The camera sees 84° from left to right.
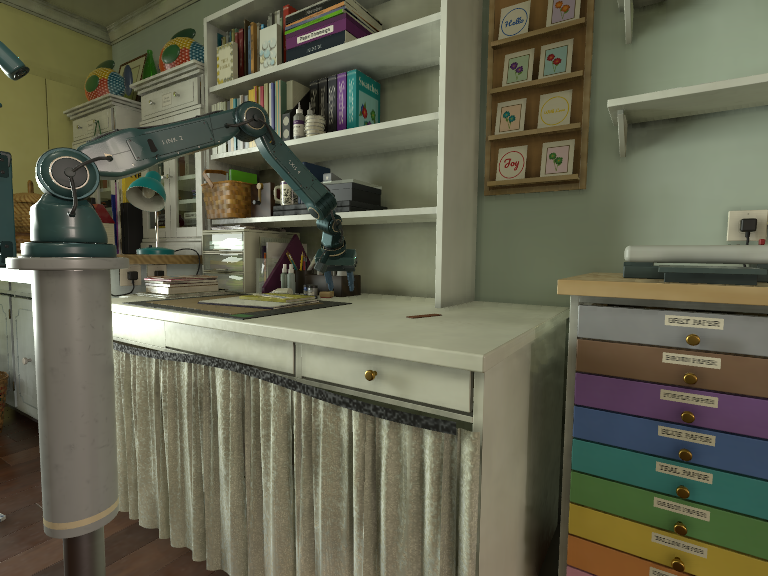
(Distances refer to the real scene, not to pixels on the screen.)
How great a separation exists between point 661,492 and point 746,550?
149mm

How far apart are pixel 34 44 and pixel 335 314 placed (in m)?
2.86

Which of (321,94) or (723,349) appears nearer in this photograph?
(723,349)

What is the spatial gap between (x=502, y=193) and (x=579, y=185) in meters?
0.25

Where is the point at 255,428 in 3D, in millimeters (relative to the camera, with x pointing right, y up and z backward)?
(-323, -354, -1070)

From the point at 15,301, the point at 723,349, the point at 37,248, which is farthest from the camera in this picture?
the point at 15,301

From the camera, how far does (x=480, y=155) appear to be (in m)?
1.57

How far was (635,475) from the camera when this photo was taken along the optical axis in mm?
872

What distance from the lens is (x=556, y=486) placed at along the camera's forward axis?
4.671 ft

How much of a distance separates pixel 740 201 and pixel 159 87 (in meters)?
2.42

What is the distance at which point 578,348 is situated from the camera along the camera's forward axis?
36.08 inches

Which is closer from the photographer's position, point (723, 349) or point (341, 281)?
point (723, 349)

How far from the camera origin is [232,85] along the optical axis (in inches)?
73.00

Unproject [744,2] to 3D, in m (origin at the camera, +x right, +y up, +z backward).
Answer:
(0.978, 0.775, -1.153)

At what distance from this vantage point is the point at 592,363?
0.90 meters

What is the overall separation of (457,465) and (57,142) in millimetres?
3144

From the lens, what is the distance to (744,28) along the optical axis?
115.7 centimetres

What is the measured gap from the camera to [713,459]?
31.50 inches

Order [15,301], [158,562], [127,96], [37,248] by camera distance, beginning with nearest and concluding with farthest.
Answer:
1. [37,248]
2. [158,562]
3. [15,301]
4. [127,96]

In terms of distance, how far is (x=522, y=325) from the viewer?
104.0 centimetres

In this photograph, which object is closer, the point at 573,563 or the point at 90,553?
the point at 90,553

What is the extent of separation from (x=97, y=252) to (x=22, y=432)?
7.036ft

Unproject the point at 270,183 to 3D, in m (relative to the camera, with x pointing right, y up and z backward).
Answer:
(-0.476, 0.438, -1.784)
